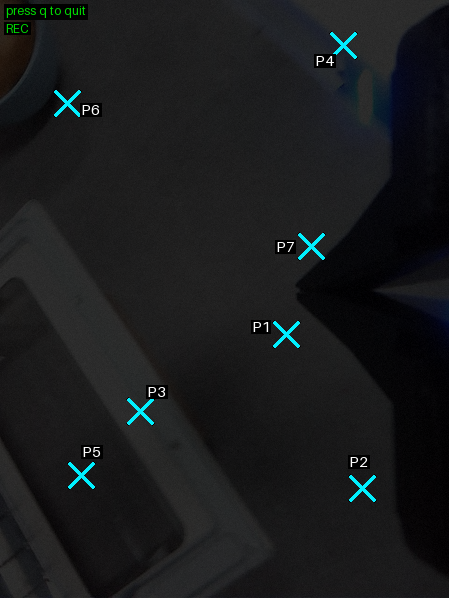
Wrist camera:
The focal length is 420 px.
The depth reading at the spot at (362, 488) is 28.8 centimetres.
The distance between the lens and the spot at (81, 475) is 33.8 centimetres.
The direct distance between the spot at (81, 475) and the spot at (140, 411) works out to 10.4 centimetres.
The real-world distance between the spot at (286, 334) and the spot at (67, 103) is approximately 27.4 centimetres.
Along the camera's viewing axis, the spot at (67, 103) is 37.1 centimetres out.
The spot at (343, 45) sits 31.8 centimetres from the camera.
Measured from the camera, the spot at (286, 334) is 30.9 centimetres away.
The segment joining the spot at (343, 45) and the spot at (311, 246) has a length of 15.3 centimetres.
